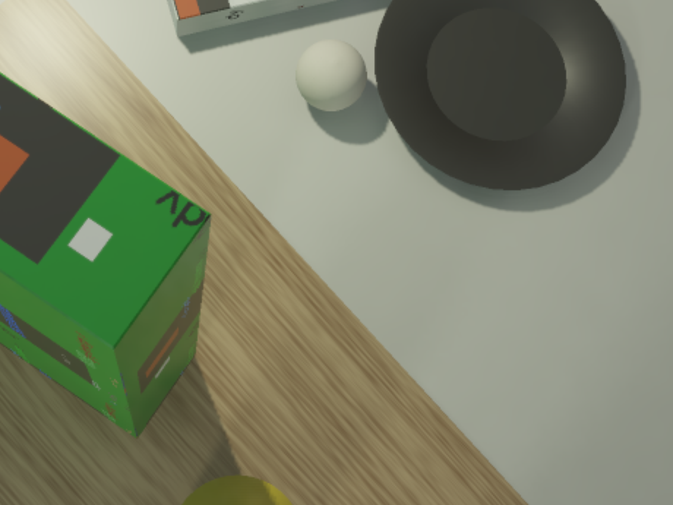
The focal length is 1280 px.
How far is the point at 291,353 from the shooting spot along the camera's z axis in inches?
29.16

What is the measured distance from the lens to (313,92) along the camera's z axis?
74.8 cm

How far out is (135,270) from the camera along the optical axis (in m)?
0.428

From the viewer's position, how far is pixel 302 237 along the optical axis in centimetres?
75.9

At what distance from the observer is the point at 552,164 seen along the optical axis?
775 millimetres

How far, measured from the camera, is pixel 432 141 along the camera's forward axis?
770 mm

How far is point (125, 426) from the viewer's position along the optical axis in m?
0.691

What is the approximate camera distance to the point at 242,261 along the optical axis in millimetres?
750
